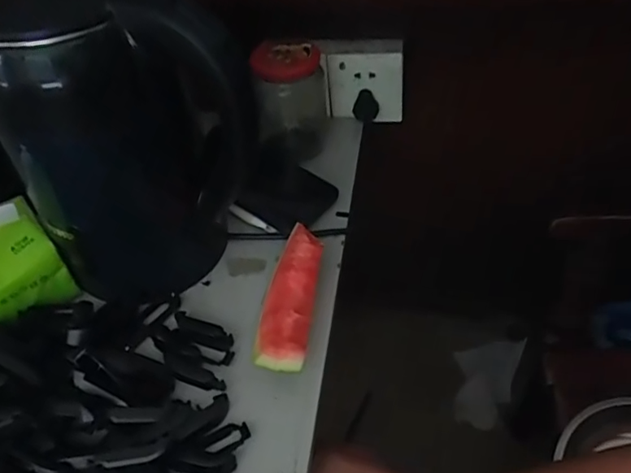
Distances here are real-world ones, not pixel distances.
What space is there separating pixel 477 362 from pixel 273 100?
701 millimetres

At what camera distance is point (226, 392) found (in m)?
0.420

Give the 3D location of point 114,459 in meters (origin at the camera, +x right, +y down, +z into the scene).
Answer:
(-0.132, 0.147, 0.364)

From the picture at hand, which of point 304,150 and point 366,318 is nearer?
point 304,150

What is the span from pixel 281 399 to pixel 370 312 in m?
0.661

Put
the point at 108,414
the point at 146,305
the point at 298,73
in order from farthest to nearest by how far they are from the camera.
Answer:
the point at 298,73
the point at 146,305
the point at 108,414

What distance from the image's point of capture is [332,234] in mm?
540

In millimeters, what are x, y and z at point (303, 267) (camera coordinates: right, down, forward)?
(-10, 27, 466)

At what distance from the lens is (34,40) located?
0.338 m

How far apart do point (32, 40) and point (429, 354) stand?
880 millimetres

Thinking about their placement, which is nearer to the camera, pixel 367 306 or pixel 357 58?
pixel 357 58

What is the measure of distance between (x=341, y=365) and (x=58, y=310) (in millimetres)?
642

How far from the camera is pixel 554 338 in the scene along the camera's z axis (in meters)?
0.716

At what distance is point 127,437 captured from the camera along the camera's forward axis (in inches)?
15.19

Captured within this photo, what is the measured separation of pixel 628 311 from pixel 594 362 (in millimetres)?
134

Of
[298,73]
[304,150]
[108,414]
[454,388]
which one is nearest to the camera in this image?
[108,414]

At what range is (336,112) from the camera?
68.8cm

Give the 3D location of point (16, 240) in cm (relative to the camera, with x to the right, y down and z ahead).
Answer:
(-24.6, 0.4, 45.8)

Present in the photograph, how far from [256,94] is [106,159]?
203 millimetres

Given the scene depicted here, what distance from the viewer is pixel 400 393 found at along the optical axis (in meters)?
1.021

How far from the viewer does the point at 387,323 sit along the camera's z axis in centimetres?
106.5

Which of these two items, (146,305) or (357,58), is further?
(357,58)

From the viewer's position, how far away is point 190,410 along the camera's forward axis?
0.405 metres
